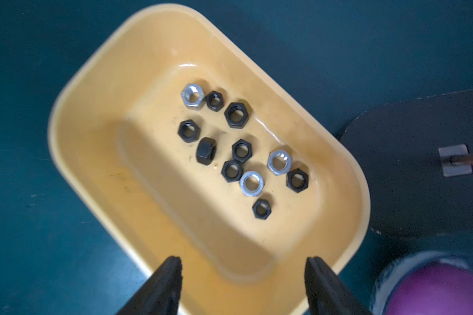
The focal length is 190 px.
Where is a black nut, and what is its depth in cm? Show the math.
Position in the image: (206, 150)
Edges: (201, 163), (210, 138)
Apparent size = √((210 − 201)² + (163 − 138)²) = 27 px
Physical size ≈ 2.5 cm
Distance from the camera = focal length × physical size ÷ apparent size = 190 × 2.5 ÷ 27 = 17.6 cm
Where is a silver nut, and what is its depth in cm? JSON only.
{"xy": [280, 153], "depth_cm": 19.2}
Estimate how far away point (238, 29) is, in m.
0.228
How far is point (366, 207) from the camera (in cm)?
13.2
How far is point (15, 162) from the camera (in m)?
0.229
